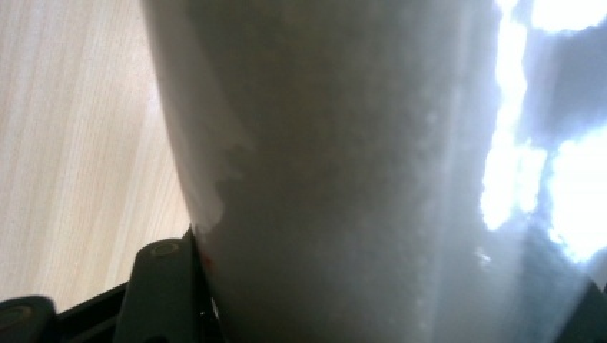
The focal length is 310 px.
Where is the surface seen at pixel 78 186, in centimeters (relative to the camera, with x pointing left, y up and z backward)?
(13.6, -0.9, -18.6)

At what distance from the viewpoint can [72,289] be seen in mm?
206

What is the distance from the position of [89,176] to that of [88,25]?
8.8 cm

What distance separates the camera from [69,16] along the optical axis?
0.16 meters

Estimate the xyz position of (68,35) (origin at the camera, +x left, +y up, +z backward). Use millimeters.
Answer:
(118, 69, -156)

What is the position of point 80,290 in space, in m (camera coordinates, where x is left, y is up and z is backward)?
(0.152, -0.082, -0.212)

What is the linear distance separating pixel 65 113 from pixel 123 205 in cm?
8.1

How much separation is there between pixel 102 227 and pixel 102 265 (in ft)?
0.10

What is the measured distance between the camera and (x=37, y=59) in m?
0.15

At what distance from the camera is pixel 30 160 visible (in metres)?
0.16

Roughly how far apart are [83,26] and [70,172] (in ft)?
0.27

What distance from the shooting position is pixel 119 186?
21.7cm

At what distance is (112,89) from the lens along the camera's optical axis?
0.620 ft

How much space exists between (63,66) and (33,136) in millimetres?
38

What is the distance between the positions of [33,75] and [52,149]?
0.128ft

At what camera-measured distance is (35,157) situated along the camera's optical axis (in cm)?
15.7

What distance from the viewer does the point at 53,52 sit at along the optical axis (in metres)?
0.15

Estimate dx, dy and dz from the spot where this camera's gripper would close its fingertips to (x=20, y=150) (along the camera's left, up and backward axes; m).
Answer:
(0.146, 0.017, -0.038)

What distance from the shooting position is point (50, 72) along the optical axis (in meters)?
0.15
